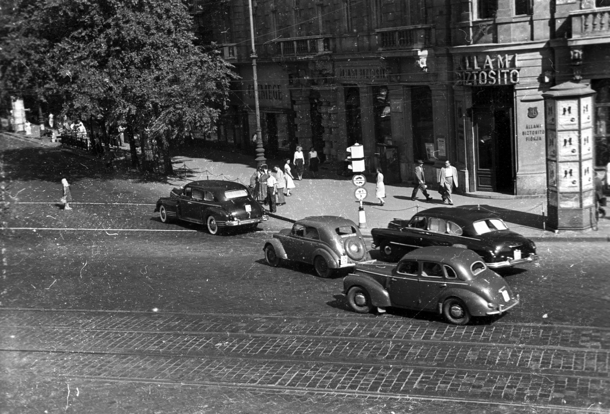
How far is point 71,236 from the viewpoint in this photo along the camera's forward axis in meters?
26.9

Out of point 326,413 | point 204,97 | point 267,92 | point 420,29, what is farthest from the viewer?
point 267,92

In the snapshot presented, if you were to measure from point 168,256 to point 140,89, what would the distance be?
45.2 feet

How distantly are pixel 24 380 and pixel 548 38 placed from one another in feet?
69.3

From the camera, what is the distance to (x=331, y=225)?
19922 millimetres

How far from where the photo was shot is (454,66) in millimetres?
29531

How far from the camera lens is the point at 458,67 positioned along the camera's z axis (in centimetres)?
2927

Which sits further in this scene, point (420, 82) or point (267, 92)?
point (267, 92)

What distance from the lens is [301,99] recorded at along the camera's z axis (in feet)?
136

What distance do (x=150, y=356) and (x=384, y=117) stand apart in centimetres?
2226

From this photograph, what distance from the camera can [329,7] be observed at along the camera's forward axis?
37781 millimetres

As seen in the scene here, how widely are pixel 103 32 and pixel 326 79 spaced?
1112cm

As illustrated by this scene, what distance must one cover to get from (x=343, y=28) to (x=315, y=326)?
78.0 feet

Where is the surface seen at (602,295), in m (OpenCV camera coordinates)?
(6.29, 1.88, 16.00)

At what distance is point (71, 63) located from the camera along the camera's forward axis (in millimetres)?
34594

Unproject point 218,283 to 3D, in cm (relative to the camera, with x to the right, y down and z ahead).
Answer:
(-225, 200, 1978)

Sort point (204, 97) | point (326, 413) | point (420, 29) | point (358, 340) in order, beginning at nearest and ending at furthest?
point (326, 413)
point (358, 340)
point (420, 29)
point (204, 97)

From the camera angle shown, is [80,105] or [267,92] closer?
[80,105]

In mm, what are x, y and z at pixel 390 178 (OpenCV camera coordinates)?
(3826, -1255, 33719)

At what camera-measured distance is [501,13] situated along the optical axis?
1083 inches

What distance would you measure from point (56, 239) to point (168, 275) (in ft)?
24.3

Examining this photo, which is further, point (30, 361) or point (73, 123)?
point (73, 123)

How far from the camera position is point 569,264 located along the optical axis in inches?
749
